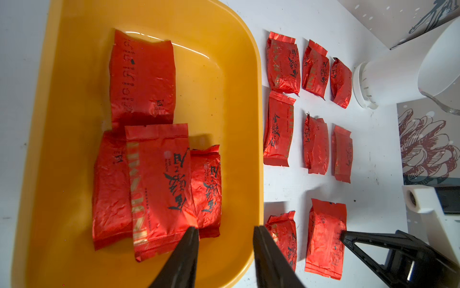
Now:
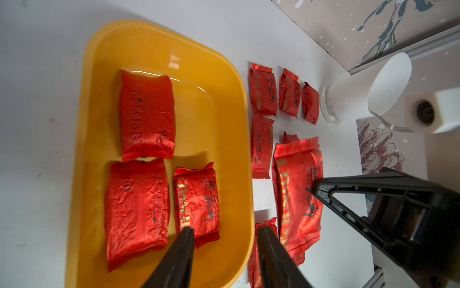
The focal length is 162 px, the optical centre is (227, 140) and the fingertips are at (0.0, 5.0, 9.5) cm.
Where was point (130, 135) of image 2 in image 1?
[120, 100]
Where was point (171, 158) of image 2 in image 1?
[168, 132]
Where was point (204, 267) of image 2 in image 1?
[200, 261]
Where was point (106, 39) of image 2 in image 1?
out of view
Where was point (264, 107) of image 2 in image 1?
[283, 83]
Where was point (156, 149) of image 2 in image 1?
[150, 120]
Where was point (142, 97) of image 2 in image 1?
[136, 59]
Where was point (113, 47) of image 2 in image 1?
out of view
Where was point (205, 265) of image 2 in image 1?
[203, 259]
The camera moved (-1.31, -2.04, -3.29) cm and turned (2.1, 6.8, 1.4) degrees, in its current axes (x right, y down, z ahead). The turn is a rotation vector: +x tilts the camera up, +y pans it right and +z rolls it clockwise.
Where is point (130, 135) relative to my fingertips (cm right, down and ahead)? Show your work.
In image 1: (120, 100)
Lens distortion: small
With the camera's turn undone = (120, 100) rotated by (-2.1, -6.8, -1.4) degrees = (90, 106)
Shift in x = 90 - 130 = -40 px
Pixels from centre = 90 - 227 = -137 px
Depth = (focal length · move right - pixels from centre · move ahead) / shift = (162 · (-1.31) - (-137) · (-3.29)) / (-40) = (-212.22 - 450.73) / (-40) = -662.95 / (-40) = 16.6 cm
Right of the camera = (x - centre x) · depth / focal length = (130 - 227) · 16.6 / 162 = -9.9 cm
Down from the camera = (y - centre y) · depth / focal length = (135 - 140) · 16.6 / 162 = -0.5 cm
From the fingertips = (right, down, depth) - fingertips = (-9.9, -0.5, 16.6) - (0.0, 5.0, 9.5) = (-9.9, -5.5, 7.1) cm
Would closing now pinch that exact spot? no
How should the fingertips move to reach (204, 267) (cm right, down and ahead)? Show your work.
In image 1: (200, 261)
Lens distortion: small
With the camera's turn undone = (200, 261) rotated by (-2.1, -6.8, -1.4) degrees = (182, 275)
Shift in x = 182 - 204 = -22 px
Pixels from centre = 182 - 227 = -45 px
Depth = (focal length · move right - pixels from centre · move ahead) / shift = (162 · (-1.31) - (-45) · (-3.29)) / (-22) = (-212.22 - 148.05) / (-22) = -360.27 / (-22) = 16.4 cm
Right of the camera ≈ -2.3 cm
Down from the camera ≈ 12.1 cm
From the fingertips = (right, down, depth) - fingertips = (-2.3, 12.1, 16.4) - (0.0, 5.0, 9.5) = (-2.3, 7.1, 6.9) cm
Would closing now pinch that exact spot? no
